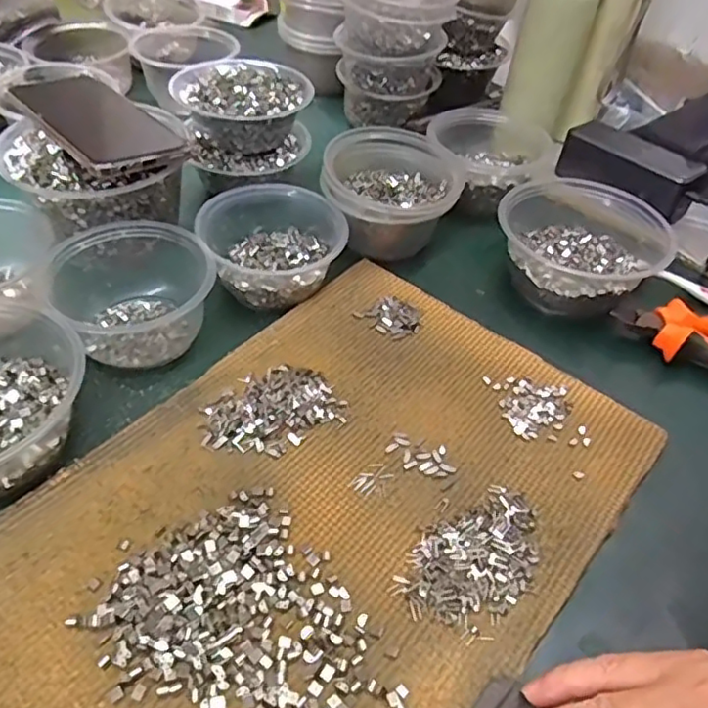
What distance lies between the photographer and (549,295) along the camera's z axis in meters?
0.49

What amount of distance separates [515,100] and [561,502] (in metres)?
0.43

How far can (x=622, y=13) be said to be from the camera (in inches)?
23.28

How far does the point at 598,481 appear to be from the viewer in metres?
0.39

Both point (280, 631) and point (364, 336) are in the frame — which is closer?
point (280, 631)

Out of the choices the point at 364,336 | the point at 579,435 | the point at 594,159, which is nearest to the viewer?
the point at 579,435

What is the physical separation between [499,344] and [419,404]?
8.8 centimetres

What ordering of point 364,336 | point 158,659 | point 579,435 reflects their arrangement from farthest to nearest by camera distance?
1. point 364,336
2. point 579,435
3. point 158,659

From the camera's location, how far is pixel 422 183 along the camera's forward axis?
54.6 centimetres

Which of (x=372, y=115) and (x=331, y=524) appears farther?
(x=372, y=115)

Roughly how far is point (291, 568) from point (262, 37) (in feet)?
2.53

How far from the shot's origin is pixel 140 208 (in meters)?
0.47

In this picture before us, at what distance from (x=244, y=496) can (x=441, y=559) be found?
0.387 feet

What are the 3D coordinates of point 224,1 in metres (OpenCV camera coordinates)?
(-0.184, -0.500, 0.877)

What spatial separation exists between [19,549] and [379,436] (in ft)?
0.71

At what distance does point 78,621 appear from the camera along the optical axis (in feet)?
1.01

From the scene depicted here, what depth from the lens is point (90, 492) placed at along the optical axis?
36.2 cm

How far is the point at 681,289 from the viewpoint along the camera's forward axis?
52.6 cm

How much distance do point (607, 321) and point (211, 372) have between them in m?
0.31

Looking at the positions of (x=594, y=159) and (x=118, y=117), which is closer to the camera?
(x=118, y=117)

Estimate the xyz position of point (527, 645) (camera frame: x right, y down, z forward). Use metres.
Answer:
(0.088, 0.148, 0.314)

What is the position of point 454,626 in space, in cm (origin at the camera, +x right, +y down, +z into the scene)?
(5.2, 14.0, 31.8)

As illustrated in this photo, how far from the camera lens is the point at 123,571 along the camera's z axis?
326 mm
